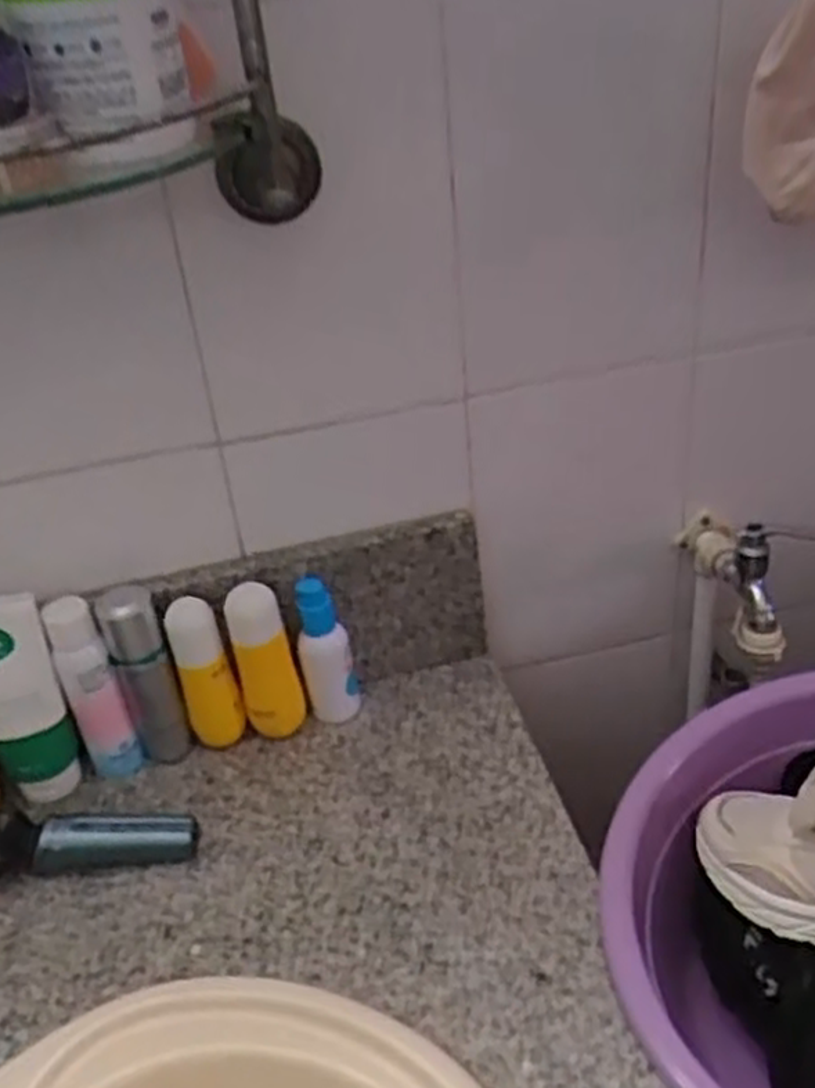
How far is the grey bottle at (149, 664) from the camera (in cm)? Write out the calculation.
Edge pixels: (117, 586), (172, 763)
True size ≈ 15.5 cm
Size in pixels = √((172 − 117)² + (763 − 586)²) = 185 px
Focal length ≈ 1030 px
Depth = focal length × true size / size in pixels = 1030 × 15.5 / 185 = 86.3 cm
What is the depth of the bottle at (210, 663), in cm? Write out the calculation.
Edge pixels: (183, 596), (225, 749)
True size ≈ 13.3 cm
Size in pixels = √((225 − 183)² + (749 − 596)²) = 159 px
Depth = focal length × true size / size in pixels = 1030 × 13.3 / 159 = 86.2 cm
